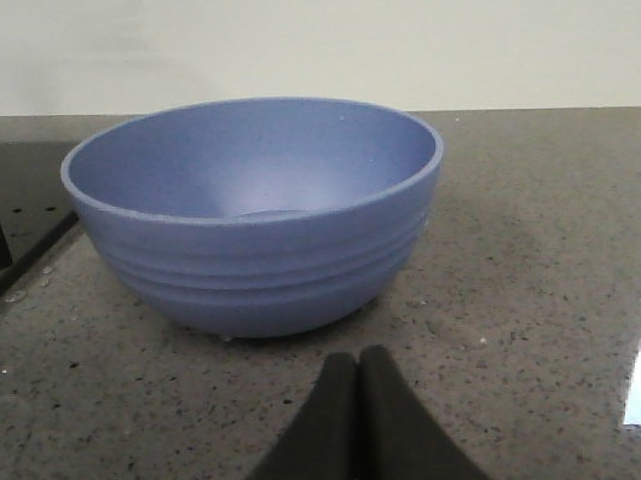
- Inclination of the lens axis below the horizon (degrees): 28°
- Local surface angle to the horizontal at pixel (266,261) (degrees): 78°
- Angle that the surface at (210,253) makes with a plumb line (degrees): 8°
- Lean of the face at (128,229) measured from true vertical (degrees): 8°
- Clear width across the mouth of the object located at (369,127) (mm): 142 mm
